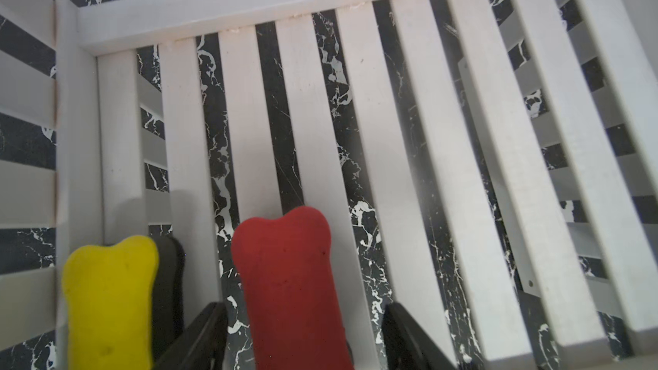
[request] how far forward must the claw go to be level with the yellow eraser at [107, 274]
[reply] 0.008 m.
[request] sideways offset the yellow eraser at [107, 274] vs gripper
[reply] Left: 0.075 m.
